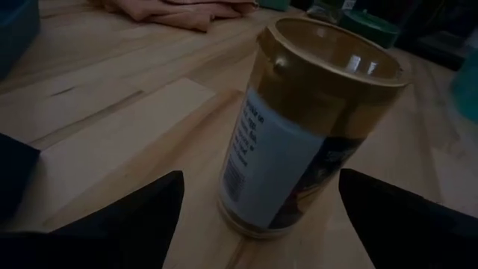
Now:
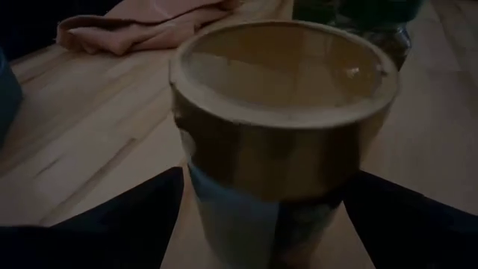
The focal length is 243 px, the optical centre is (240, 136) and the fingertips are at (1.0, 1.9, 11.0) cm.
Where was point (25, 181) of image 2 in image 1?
[33, 101]
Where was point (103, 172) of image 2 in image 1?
[110, 110]
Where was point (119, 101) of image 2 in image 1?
[131, 59]
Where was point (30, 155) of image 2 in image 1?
[40, 80]
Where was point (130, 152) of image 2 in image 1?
[137, 100]
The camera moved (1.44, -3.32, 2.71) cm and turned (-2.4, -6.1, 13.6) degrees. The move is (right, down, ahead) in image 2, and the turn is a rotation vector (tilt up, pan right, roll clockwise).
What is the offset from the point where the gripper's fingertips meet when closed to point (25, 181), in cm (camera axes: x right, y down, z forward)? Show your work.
In image 1: (33, 101)
Lens distortion: small
With the camera's turn undone = (33, 101) rotated by (2.4, 6.1, -13.6) degrees = (70, 137)
Parallax in x = 70 - 25 = 45 px
Pixels from centre = 70 - 240 = -170 px
Depth = (focal length * move right - pixels from centre * move ahead) / parallax = (243 * 1.44 - (-170) * 2.71) / 45 = (349.92 - (-460.7)) / 45 = 810.62 / 45 = 18.0 cm
Right of the camera ~ -16.2 cm
Down from the camera ~ 3.4 cm
From the fingertips = (right, down, depth) - fingertips = (-16.2, 3.4, 18.0) - (1.0, 1.9, 11.0) = (-17.2, 1.5, 7.0) cm
Between the fingers? no
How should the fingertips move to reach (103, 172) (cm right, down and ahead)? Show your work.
In image 1: (110, 110)
Lens distortion: small
With the camera's turn undone = (110, 110) rotated by (2.4, 6.1, -13.6) degrees = (138, 128)
Parallax in y = 128 - 172 = -44 px
Pixels from centre = 128 - 136 = -8 px
Depth = (focal length * move down - pixels from centre * move ahead) / parallax = (243 * (-3.32) - (-8) * 2.71) / (-44) = (-806.76 - (-21.68)) / (-44) = -785.08 / (-44) = 17.8 cm
Right of the camera ~ -10.2 cm
Down from the camera ~ 2.7 cm
From the fingertips = (right, down, depth) - fingertips = (-10.2, 2.7, 17.8) - (1.0, 1.9, 11.0) = (-11.2, 0.8, 6.8) cm
Between the fingers? no
